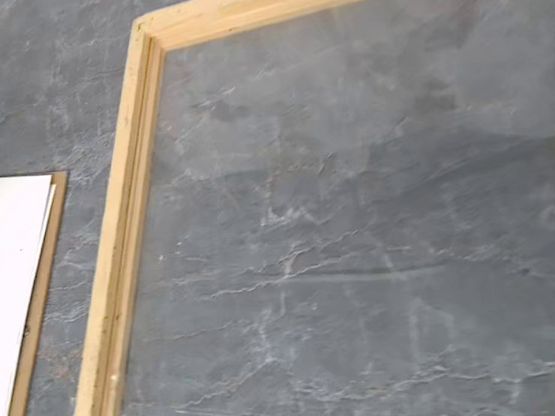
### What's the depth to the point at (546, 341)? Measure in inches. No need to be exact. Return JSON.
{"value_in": 9}

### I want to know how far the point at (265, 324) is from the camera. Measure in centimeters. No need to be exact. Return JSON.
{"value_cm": 28}

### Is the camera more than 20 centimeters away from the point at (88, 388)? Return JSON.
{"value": true}

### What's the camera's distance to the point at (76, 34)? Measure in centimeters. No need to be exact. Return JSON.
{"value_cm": 42}

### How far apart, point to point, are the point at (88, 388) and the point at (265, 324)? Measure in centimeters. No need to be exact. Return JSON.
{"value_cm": 12}

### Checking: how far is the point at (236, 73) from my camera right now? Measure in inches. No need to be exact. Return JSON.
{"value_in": 13}

